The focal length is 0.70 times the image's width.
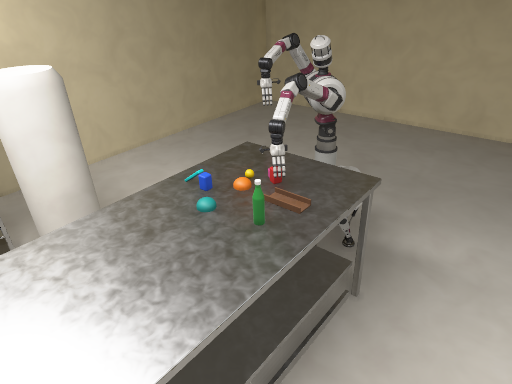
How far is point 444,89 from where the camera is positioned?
15.577 feet

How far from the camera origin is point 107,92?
4.317 meters

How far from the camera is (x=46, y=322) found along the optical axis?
3.929 feet

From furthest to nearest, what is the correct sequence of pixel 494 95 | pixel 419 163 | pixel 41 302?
pixel 494 95 > pixel 419 163 > pixel 41 302

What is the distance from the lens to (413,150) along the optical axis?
4.424 m

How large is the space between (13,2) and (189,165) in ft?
7.434

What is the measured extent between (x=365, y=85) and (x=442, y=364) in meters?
4.346

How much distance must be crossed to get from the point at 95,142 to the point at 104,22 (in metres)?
1.368

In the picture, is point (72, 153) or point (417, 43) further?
point (417, 43)

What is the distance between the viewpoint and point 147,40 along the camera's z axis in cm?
452.1

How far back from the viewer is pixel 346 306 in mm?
2308

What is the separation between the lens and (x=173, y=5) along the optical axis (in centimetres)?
465.9

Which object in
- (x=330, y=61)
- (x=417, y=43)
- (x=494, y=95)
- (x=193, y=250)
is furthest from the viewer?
(x=417, y=43)

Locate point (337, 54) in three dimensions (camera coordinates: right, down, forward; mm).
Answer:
(1244, -2098, 5501)

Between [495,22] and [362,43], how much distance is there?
1.622 m

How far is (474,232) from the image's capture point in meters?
2.937

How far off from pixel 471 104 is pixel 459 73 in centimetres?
42.5

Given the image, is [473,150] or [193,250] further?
[473,150]

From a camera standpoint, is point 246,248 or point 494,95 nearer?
point 246,248

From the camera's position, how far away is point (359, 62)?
533.2 cm

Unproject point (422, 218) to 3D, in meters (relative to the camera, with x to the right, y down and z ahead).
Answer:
(1.450, 0.231, 3.139)

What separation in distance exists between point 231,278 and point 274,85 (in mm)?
5629

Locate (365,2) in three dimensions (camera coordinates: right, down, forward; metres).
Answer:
(1.503, -2.601, 4.948)
